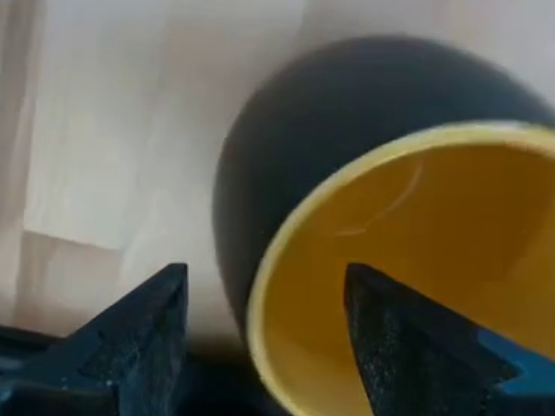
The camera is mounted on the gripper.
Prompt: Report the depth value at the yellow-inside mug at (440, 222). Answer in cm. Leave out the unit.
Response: 19.5

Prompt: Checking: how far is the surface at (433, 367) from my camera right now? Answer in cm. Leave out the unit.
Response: 7.3

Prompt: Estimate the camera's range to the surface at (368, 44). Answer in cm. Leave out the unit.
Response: 18.9

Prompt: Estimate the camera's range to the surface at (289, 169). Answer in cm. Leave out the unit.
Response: 10.7

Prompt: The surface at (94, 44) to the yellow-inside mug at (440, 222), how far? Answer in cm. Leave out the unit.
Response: 14.9

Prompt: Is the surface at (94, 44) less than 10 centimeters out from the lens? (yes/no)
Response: no

